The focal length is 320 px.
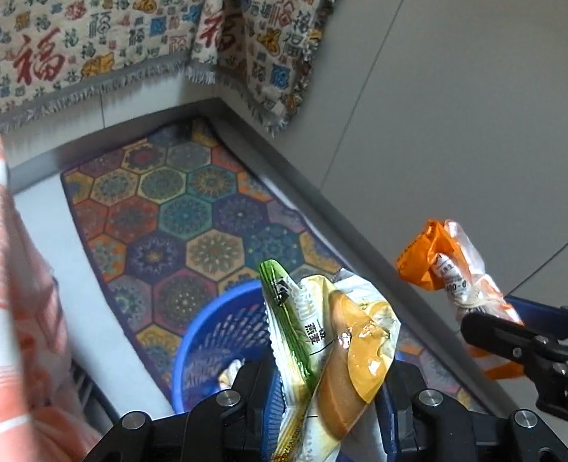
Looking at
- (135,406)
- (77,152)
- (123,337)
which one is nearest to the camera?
(135,406)

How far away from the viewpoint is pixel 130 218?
0.681 meters

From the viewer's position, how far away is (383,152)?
535mm

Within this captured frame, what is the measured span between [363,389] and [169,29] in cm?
80.9

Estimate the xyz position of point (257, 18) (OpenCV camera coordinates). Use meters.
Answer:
(-0.066, -0.424, 0.536)

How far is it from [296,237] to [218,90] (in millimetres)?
513

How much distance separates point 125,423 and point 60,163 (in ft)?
2.922

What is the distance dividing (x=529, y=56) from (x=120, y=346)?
30.71 inches

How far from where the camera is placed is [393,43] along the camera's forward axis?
42.7 cm

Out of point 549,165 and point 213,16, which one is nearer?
point 549,165

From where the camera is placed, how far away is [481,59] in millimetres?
330

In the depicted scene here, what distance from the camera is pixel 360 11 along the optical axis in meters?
0.441

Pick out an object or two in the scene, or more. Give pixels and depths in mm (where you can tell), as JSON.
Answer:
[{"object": "blue mesh basket", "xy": [206, 358]}, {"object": "orange bag", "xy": [444, 264], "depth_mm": 160}]

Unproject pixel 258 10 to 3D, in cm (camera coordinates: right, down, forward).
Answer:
(-6.6, -43.8, 52.5)

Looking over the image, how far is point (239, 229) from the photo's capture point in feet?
2.381

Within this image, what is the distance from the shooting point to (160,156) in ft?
2.747

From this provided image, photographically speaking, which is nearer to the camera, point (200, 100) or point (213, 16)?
point (213, 16)

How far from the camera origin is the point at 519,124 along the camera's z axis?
12.81 inches
